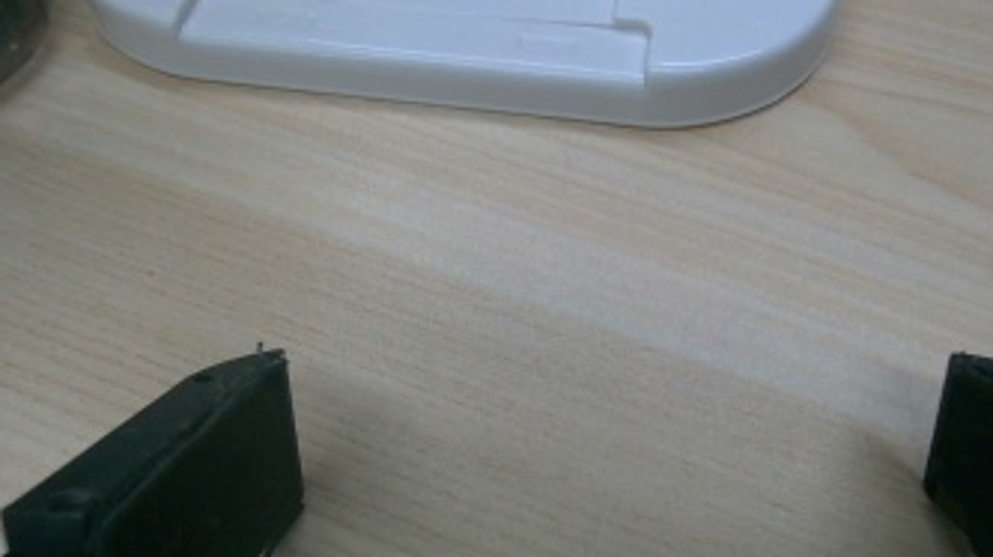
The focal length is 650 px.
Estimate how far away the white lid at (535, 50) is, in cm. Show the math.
Real size: about 14.5 cm
Edges: (126, 50), (824, 50)
Size in pixels = 824 - 126 = 698 px
Distance from the camera = focal length * real size / size in pixels = 650 * 14.5 / 698 = 13.5 cm
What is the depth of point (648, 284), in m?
0.11
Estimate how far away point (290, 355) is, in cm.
10.8
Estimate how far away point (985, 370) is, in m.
0.07
